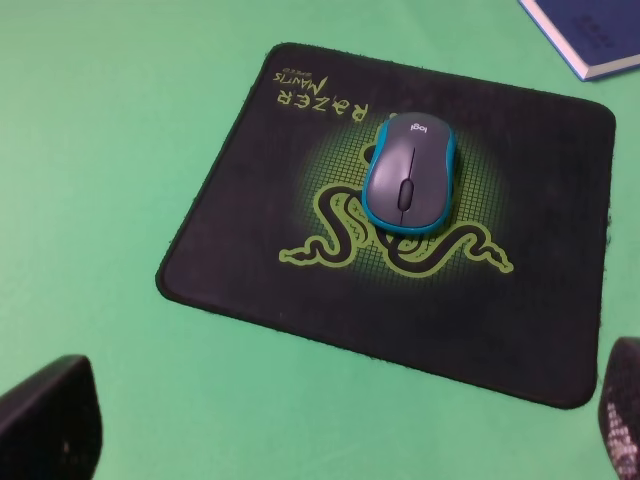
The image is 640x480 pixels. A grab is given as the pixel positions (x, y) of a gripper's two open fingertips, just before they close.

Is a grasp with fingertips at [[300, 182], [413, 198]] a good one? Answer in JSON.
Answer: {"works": false, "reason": "finger_hits_object"}

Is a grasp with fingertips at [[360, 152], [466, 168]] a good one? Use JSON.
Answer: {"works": true}

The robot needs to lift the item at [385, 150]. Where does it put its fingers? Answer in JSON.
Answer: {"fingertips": [[351, 173], [465, 186]]}

